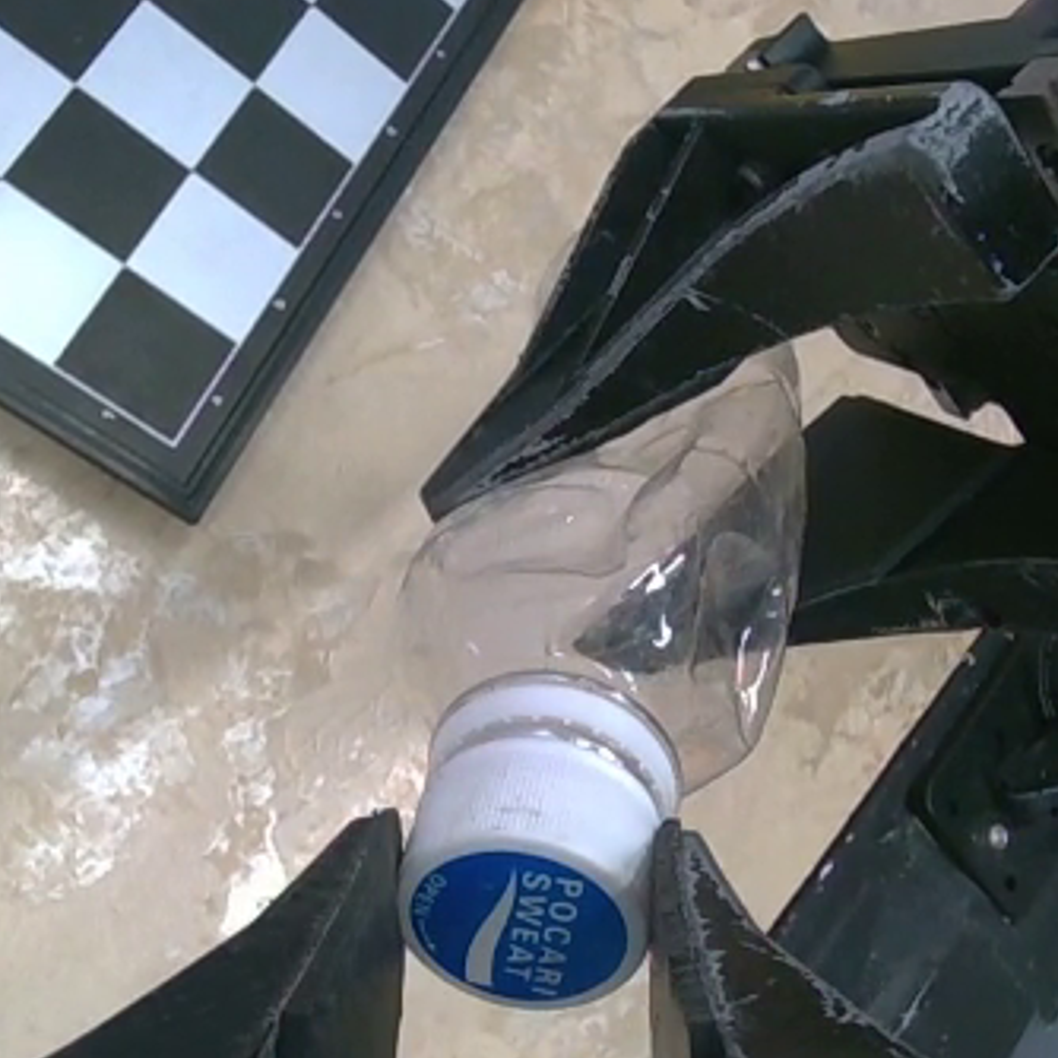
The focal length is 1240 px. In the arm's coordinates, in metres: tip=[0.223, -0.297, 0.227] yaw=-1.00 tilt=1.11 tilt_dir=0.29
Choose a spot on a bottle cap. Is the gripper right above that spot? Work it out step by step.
Bottle cap: pixel (552, 787)
Where the gripper would land: (522, 840)
Error right in the picture ≈ -0.003 m
Error up in the picture ≈ 0.006 m
Picture right, in the arm's axes = (cos(yaw), sin(yaw)) = (cos(-1.00), sin(-1.00)) = (0.540, -0.841)
Picture up, in the arm's axes = (-sin(yaw), cos(yaw)) = (0.841, 0.540)
Move = error right * picture right + error up * picture up = -0.003 * (0.540, -0.841) + 0.006 * (0.841, 0.540) = (0.003, 0.006) m
New position = tip + move = (0.223, -0.297) + (0.003, 0.006) = (0.226, -0.291) m
Length of the move = sqrt(0.003^2 + 0.006^2) = 0.007 m
Lined up (within 0.02 m)? 0.007 < 0.02, so yes
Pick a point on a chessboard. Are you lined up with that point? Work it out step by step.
Chessboard: pixel (207, 64)
Where the gripper would land: (522, 840)
Error right in the picture ≈ -0.009 m
Error up in the picture ≈ 0.222 m
Picture right, in the arm's axes = (cos(yaw), sin(yaw)) = (cos(-1.00), sin(-1.00)) = (0.540, -0.841)
Picture up, in the arm's axes = (-sin(yaw), cos(yaw)) = (0.841, 0.540)
Move = error right * picture right + error up * picture up = -0.009 * (0.540, -0.841) + 0.222 * (0.841, 0.540) = (0.182, 0.127) m
New position = tip + move = (0.223, -0.297) + (0.182, 0.127) = (0.405, -0.170) m
Length of the move = sqrt(0.182^2 + 0.127^2) = 0.222 m
Lined up (within 0.02 m)? 0.222 >= 0.02, so no
